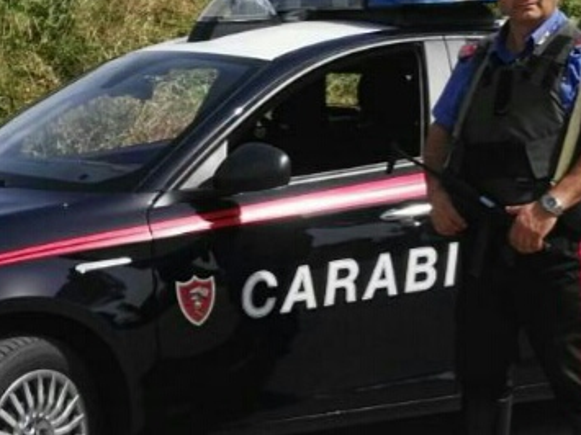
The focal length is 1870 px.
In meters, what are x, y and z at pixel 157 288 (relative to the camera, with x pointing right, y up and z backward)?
(-0.39, -0.21, -5.45)

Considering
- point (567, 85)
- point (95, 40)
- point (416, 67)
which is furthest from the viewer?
point (95, 40)

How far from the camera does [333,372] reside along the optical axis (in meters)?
5.80

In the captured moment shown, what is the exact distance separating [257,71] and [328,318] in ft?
2.73

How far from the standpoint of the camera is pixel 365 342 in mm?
5834

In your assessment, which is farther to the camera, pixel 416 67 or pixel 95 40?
pixel 95 40

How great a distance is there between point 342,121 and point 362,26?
37 centimetres

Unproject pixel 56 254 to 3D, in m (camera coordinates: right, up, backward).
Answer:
(-0.67, -0.11, -5.29)

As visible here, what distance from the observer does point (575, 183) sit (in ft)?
16.8

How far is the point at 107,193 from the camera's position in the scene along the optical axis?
557cm

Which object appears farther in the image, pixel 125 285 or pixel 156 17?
pixel 156 17

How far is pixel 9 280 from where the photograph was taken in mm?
5158

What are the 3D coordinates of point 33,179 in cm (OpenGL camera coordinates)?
(-81, 12, -587)

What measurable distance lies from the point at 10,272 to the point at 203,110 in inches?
39.0

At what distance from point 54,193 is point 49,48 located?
715 centimetres

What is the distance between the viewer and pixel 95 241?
17.6 feet

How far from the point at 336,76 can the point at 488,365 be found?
1.14 m

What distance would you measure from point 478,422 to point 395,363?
0.44 meters

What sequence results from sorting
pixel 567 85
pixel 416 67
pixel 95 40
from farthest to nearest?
pixel 95 40
pixel 416 67
pixel 567 85

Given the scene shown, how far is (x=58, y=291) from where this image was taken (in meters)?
5.24

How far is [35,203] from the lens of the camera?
5521 millimetres

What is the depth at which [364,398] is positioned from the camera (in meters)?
5.88
